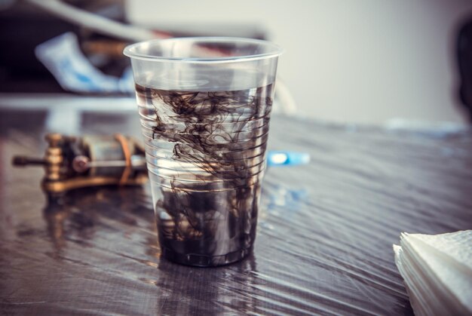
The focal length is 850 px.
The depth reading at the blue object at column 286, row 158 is 48 cm.
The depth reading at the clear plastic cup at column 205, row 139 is 37 cm.
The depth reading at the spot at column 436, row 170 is 52 cm.
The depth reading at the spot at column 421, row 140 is 58 cm.
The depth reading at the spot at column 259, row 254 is 40 cm.
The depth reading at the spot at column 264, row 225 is 43 cm.
